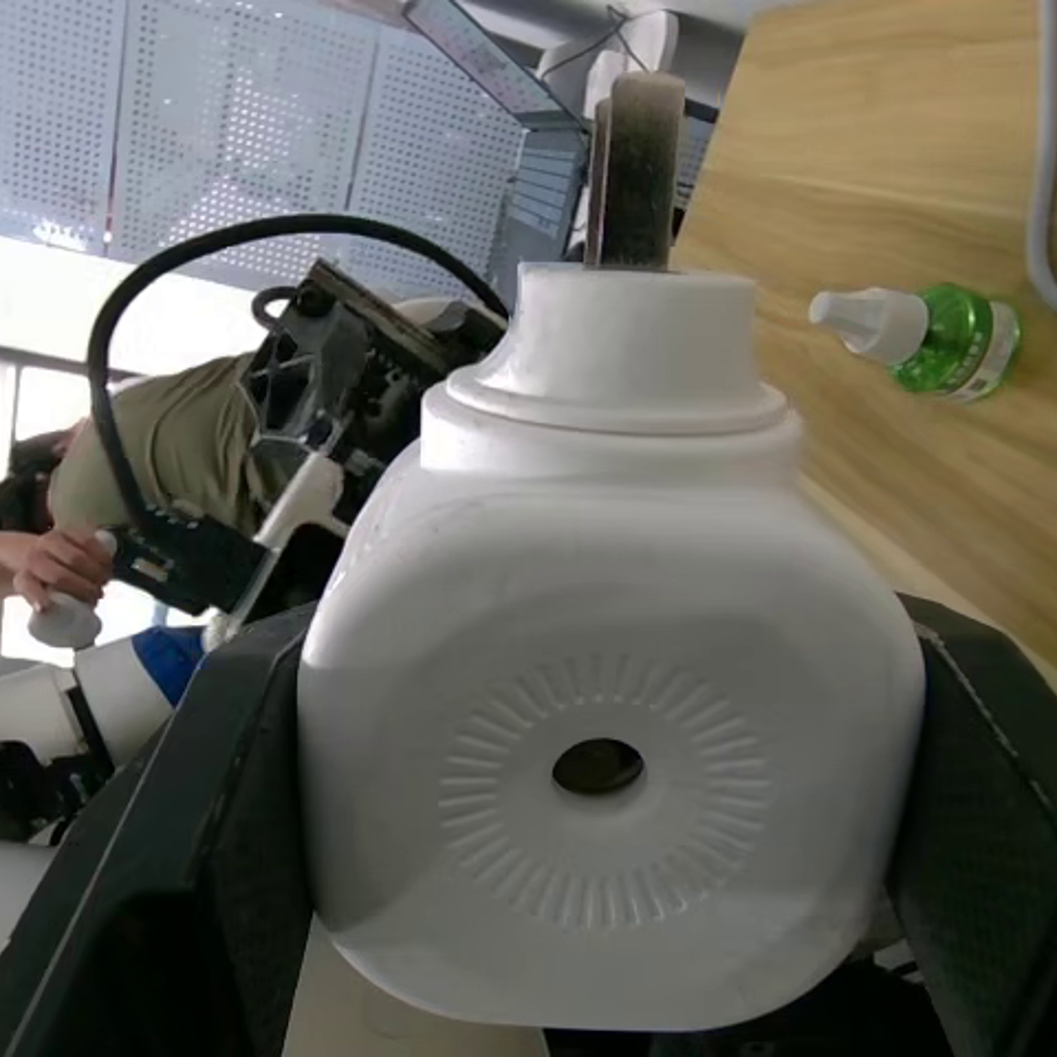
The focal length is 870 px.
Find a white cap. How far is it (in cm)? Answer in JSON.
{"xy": [877, 320], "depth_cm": 33.6}
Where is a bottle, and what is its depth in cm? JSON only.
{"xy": [945, 342], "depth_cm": 33.9}
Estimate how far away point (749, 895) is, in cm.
8.1
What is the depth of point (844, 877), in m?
0.079
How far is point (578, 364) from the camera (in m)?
0.072
